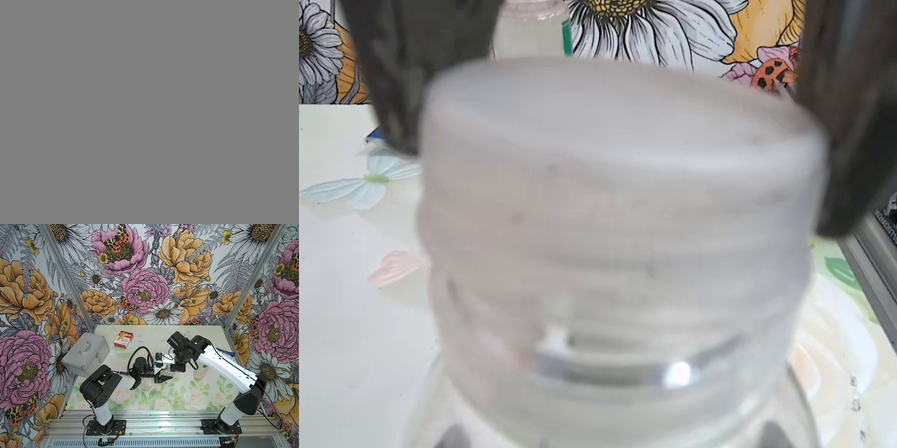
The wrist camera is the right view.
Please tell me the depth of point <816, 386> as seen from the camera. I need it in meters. approximately 0.268 m
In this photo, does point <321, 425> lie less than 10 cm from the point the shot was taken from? no
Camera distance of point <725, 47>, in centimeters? approximately 60.0 cm
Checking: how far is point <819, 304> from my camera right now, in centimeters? approximately 31.6 cm
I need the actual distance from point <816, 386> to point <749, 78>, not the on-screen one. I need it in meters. approximately 0.455 m
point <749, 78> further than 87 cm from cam no
